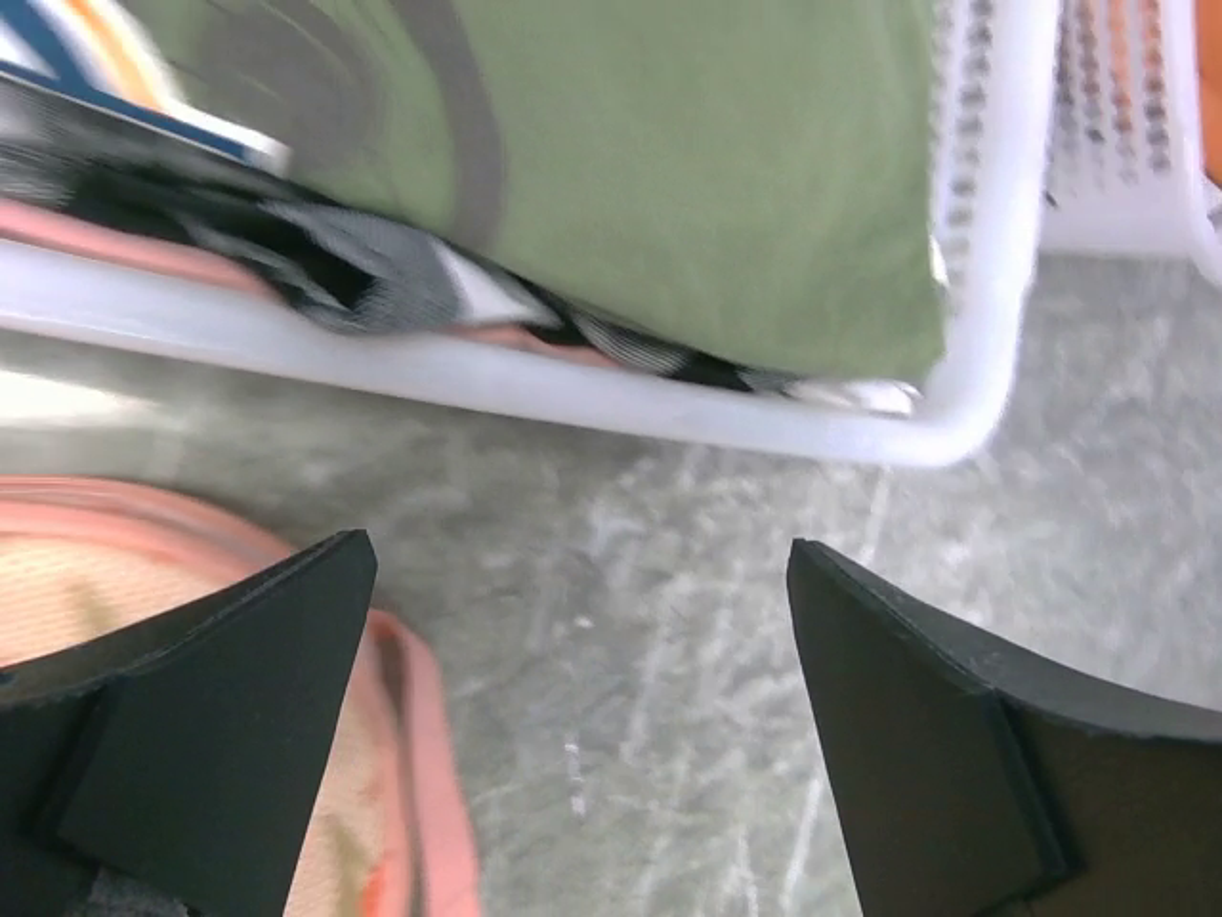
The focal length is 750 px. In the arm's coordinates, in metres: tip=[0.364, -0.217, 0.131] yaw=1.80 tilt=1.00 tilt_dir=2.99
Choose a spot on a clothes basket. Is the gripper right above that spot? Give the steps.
Clothes basket: at (995, 48)
Going straight down, the gripper lands at: (415, 519)
Gap right in the picture ≈ 0.162 m
Gap up in the picture ≈ 0.158 m
Picture right, in the arm's axes = (cos(yaw), sin(yaw)) = (cos(1.80), sin(1.80)) = (-0.227, 0.974)
Picture up, in the arm's axes = (-sin(yaw), cos(yaw)) = (-0.974, -0.227)
Move = gap right × picture right + gap up × picture up = 0.162 × (-0.227, 0.974) + 0.158 × (-0.974, -0.227) = (-0.191, 0.122) m
Goal = tip + move = (0.364, -0.217) + (-0.191, 0.122) = (0.173, -0.095) m
Length of the move = √((-0.191)² + 0.122²) = 0.227 m
Lined up (within 0.02 m)? 0.227 ≥ 0.02, so no
